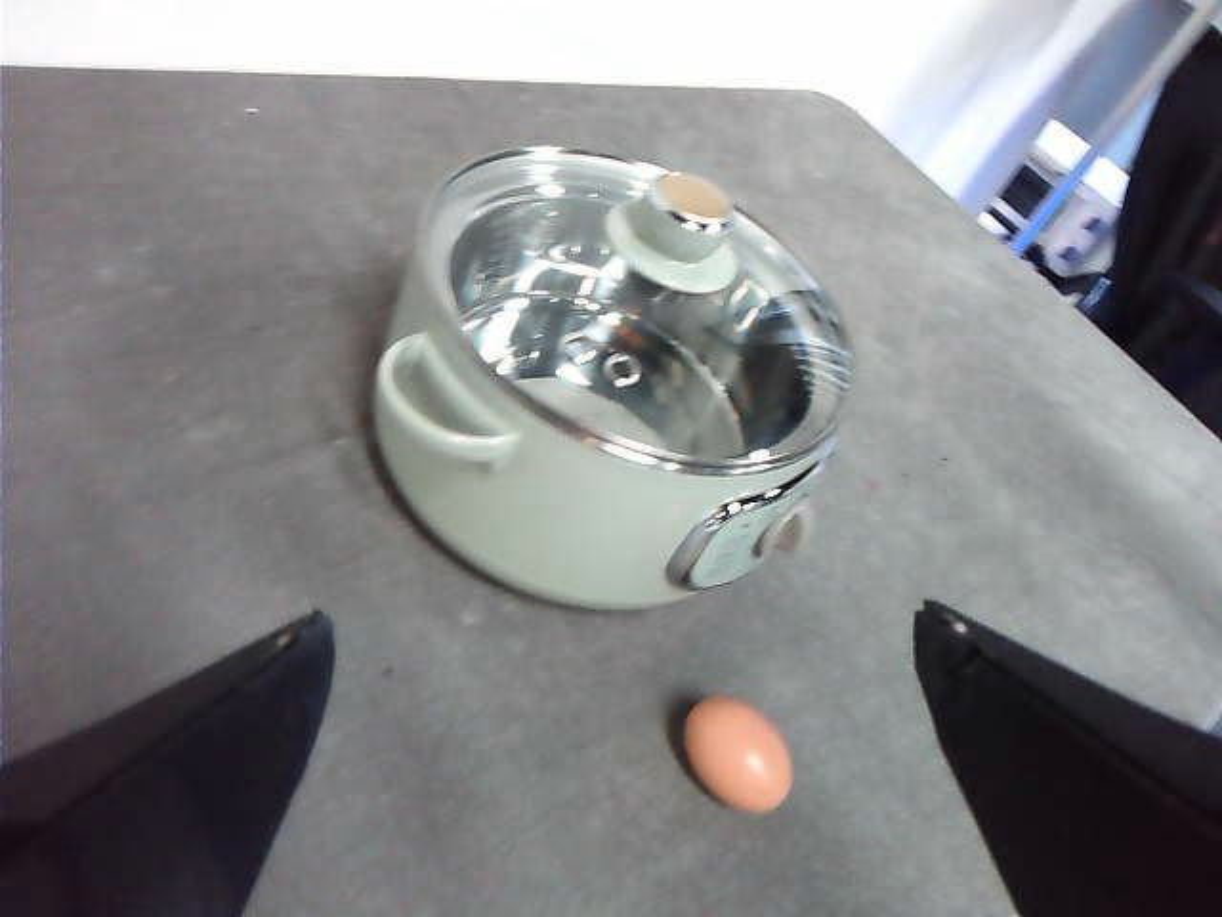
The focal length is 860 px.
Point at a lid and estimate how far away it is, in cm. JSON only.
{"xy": [634, 362], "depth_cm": 55.2}
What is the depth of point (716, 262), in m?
0.42
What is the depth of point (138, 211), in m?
0.55
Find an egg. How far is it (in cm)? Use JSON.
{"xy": [736, 749], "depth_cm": 41.3}
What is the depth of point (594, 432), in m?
0.37
